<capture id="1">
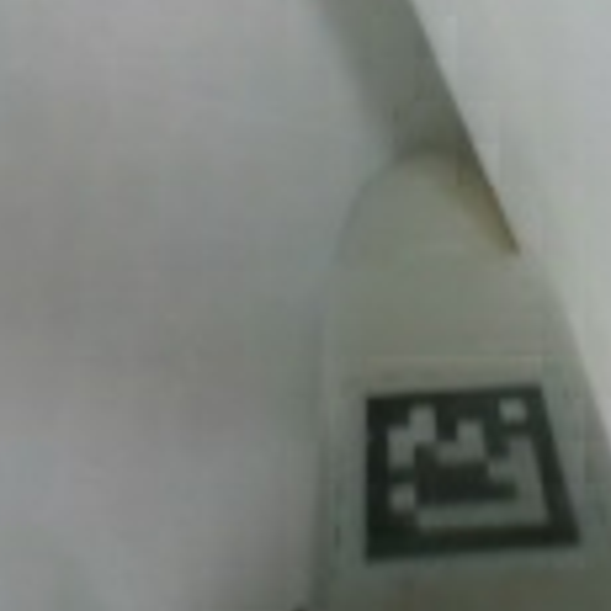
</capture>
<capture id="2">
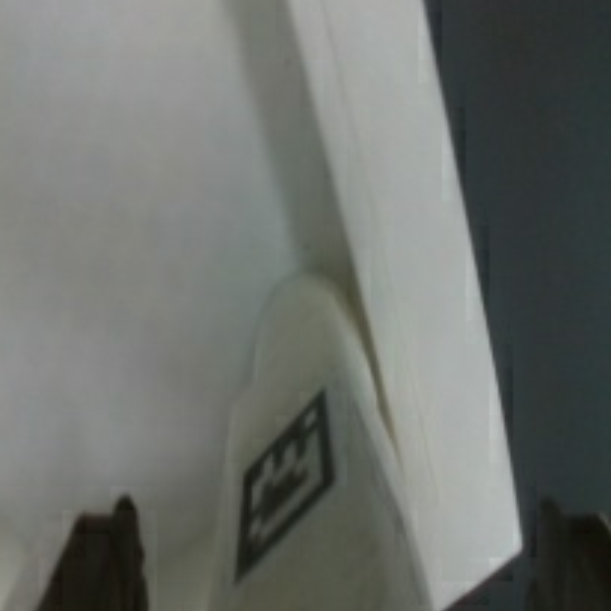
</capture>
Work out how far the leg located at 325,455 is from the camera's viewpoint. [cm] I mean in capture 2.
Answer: approximately 8.4 centimeters
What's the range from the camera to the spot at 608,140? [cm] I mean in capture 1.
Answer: approximately 10.8 centimeters
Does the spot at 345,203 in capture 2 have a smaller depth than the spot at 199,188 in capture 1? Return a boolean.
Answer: true
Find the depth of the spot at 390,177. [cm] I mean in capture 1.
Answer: approximately 13.6 centimeters
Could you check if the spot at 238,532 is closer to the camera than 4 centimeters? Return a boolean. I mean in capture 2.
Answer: false
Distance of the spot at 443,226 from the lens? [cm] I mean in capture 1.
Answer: approximately 11.8 centimeters
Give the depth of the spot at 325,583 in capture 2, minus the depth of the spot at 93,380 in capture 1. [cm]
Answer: -8.7 centimeters
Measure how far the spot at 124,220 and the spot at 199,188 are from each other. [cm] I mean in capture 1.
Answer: approximately 1.3 centimeters
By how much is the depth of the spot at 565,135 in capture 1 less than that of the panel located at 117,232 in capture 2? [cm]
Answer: 2.8 centimeters
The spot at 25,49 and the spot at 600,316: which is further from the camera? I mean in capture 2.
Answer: the spot at 600,316
